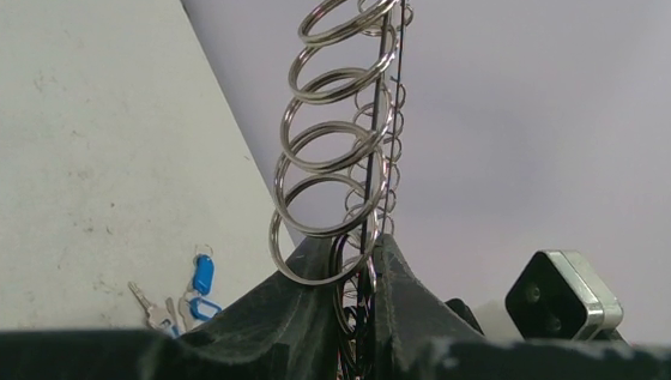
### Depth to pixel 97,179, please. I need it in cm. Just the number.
49

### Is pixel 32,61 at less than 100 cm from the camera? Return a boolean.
true

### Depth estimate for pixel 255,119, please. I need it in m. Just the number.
0.85

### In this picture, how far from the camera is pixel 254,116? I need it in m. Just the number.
0.85

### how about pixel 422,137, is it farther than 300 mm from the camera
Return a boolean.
true

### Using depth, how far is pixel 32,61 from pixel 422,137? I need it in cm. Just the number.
49

